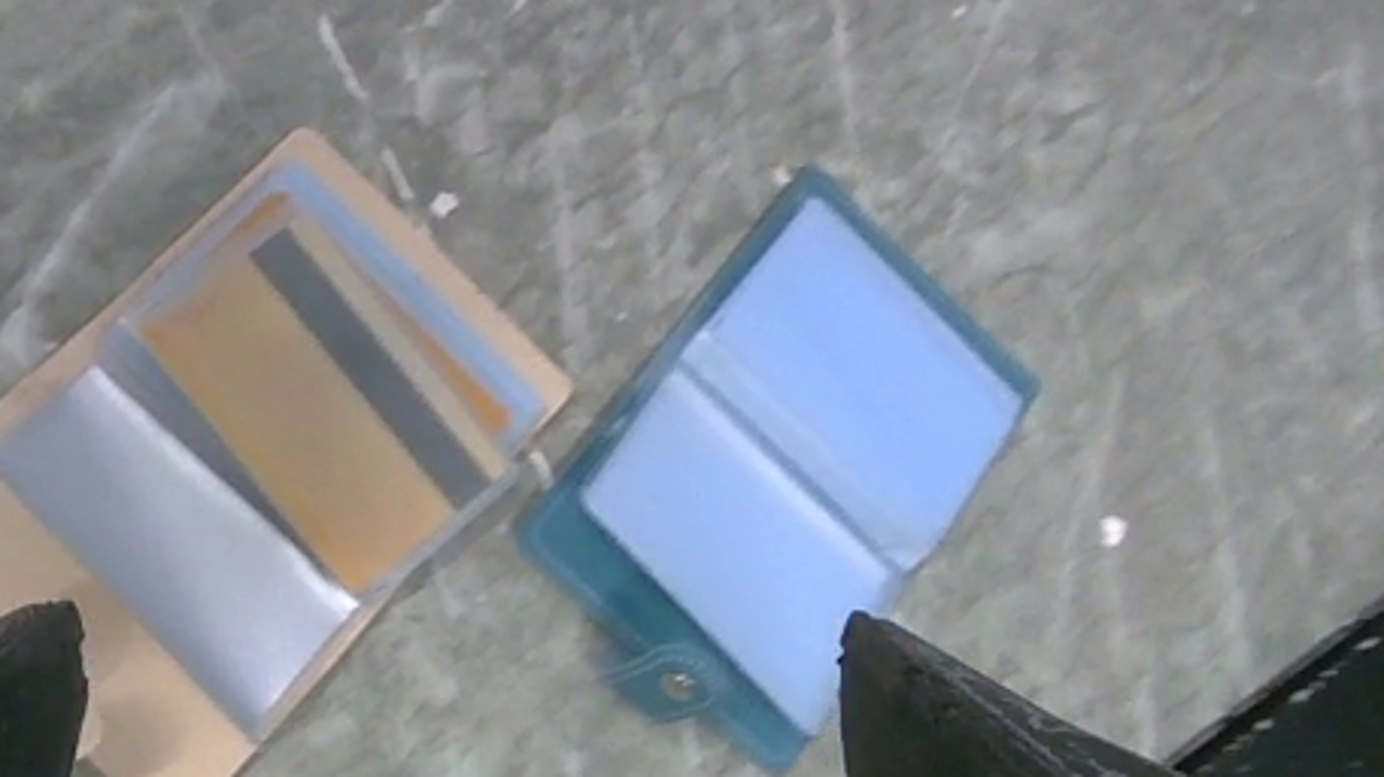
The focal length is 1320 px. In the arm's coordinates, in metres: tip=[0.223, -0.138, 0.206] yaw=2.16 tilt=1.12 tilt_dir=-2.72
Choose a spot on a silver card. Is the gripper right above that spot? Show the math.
Silver card: at (153, 523)
Where the gripper would land: (236, 697)
Gap right in the image ≈ -0.023 m
Gap up in the image ≈ 0.043 m
Image right, in the arm's axes = (cos(yaw), sin(yaw)) = (cos(2.16), sin(2.16)) = (-0.556, 0.831)
Image up, in the arm's axes = (-sin(yaw), cos(yaw)) = (-0.831, -0.556)
Move = gap right × image right + gap up × image up = -0.023 × (-0.556, 0.831) + 0.043 × (-0.831, -0.556) = (-0.023, -0.043) m
New position = tip + move = (0.223, -0.138) + (-0.023, -0.043) = (0.200, -0.181) m
Distance to move = √((-0.023)² + (-0.043)²) = 0.049 m
Lined up (within 0.02 m)? 0.049 ≥ 0.02, so no
